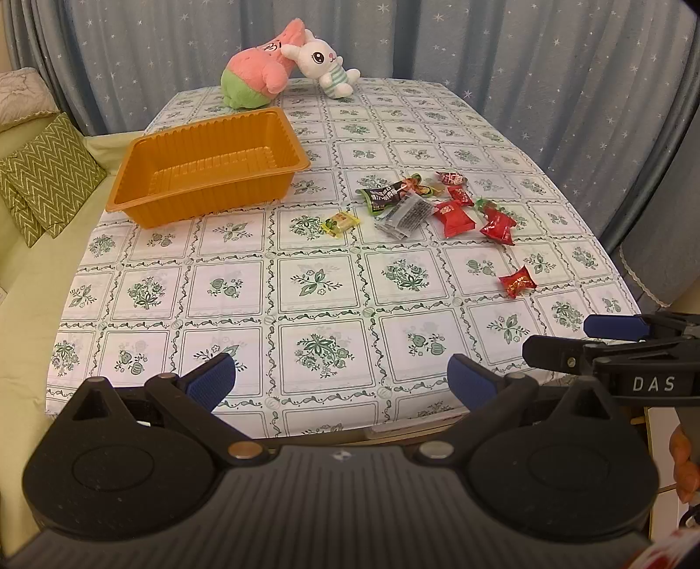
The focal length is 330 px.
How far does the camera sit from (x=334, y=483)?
0.167 feet

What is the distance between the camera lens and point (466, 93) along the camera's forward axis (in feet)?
3.011

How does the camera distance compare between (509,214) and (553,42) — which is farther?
(553,42)

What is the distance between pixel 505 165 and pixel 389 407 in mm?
509

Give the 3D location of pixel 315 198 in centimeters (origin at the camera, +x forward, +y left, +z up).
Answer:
(44.7, 3.6, 11.0)

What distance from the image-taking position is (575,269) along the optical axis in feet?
1.264

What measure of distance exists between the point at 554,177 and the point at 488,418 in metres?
1.428

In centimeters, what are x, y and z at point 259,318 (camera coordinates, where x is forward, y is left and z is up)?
(32.4, 8.3, -4.2)

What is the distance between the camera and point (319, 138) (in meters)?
0.553

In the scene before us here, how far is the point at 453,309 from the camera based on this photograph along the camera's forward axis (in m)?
0.341

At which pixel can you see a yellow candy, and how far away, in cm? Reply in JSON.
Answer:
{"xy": [340, 222], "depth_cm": 40.2}

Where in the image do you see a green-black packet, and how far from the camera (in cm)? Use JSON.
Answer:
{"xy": [387, 196], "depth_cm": 43.3}

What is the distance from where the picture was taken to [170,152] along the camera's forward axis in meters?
0.476

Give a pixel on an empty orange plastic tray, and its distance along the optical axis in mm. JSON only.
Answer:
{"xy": [210, 140], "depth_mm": 492}

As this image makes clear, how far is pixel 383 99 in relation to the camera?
2.295 ft

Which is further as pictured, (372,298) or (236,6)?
(236,6)

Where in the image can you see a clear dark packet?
(405, 216)

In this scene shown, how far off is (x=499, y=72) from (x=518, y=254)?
2.618 ft

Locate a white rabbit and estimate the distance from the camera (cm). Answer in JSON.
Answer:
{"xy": [326, 64], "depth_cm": 61.2}

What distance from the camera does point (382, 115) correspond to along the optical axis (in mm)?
631

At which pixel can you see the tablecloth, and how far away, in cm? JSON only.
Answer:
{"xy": [315, 285], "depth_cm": 35.4}

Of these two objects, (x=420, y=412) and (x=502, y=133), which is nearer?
(x=420, y=412)

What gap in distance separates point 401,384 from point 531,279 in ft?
0.689
